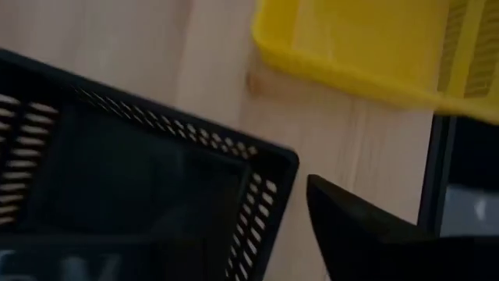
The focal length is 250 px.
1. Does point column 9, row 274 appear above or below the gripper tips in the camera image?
below
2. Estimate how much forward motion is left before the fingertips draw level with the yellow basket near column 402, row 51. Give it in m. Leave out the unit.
0.118
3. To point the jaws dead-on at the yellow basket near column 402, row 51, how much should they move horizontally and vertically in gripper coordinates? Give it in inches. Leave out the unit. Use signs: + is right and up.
[4.4, 2.2]
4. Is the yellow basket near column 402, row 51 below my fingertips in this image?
no
